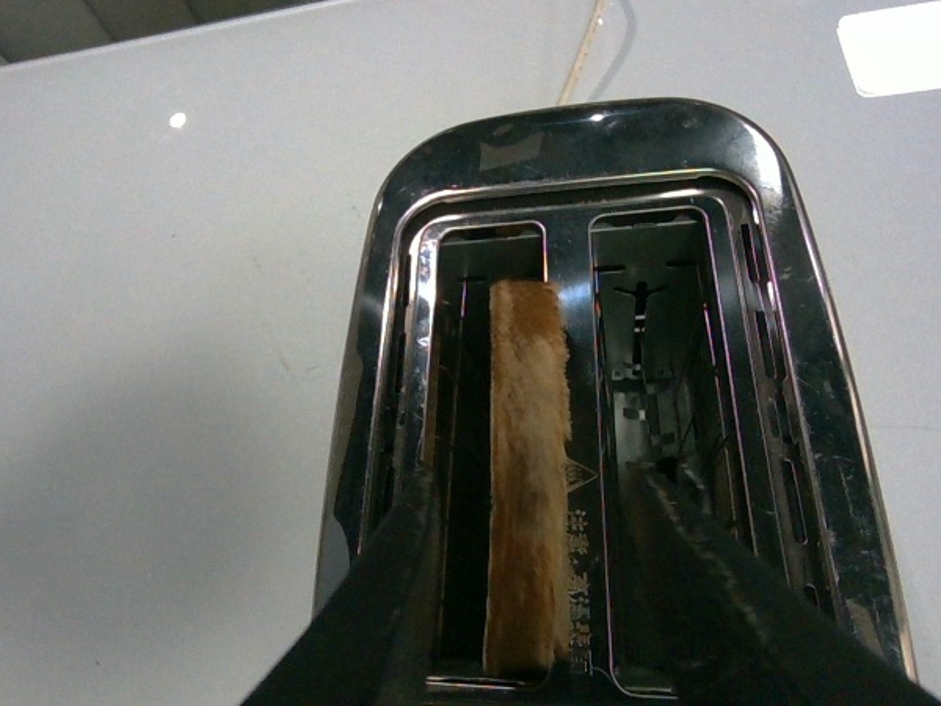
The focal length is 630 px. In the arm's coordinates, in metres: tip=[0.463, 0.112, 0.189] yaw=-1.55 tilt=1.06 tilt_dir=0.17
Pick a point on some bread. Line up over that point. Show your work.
Bread: pixel (524, 471)
Where the gripper would land: (549, 551)
Offset right in the image ~ -0.004 m
Offset up in the image ~ 0.017 m
Image right, in the arm's axes = (cos(yaw), sin(yaw)) = (cos(-1.55), sin(-1.55)) = (0.021, -1.000)
Image up, in the arm's axes = (-sin(yaw), cos(yaw)) = (1.000, 0.021)
Move = offset right * image right + offset up * image up = -0.004 * (0.021, -1.000) + 0.017 * (1.000, 0.021) = (0.017, 0.004) m
Goal = tip + move = (0.463, 0.112) + (0.017, 0.004) = (0.480, 0.116) m
Distance to move = sqrt(0.017**2 + 0.004**2) = 0.017 m
Lined up before moving (within 0.02 m)? 0.017 < 0.02, so yes
